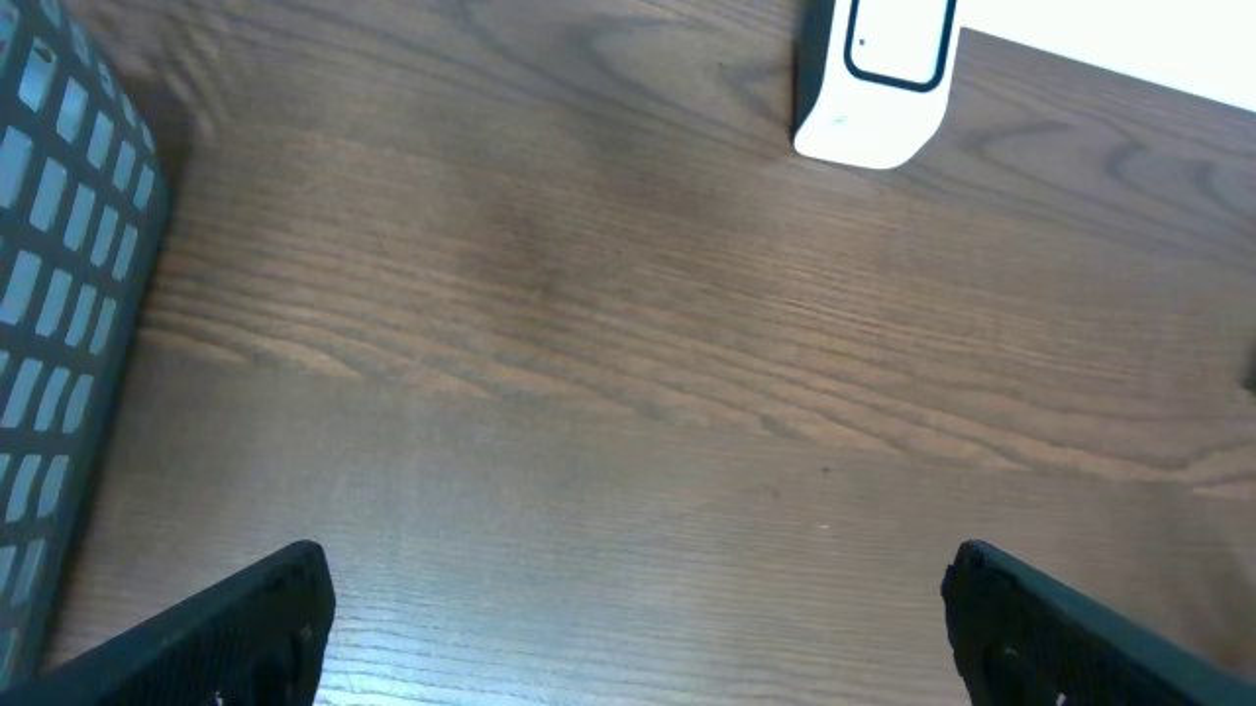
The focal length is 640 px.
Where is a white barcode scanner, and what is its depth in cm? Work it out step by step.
Pixel: (878, 42)
Endpoints: (798, 79), (949, 86)
Apparent size = sqrt((949 - 798)**2 + (86 - 79)**2) = 151 px
Real size ~ 9.7 cm
Distance = focal length * real size / apparent size = 640 * 9.7 / 151 = 41.1 cm
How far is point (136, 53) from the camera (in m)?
0.368
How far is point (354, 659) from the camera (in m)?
0.335
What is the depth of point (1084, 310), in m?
0.487
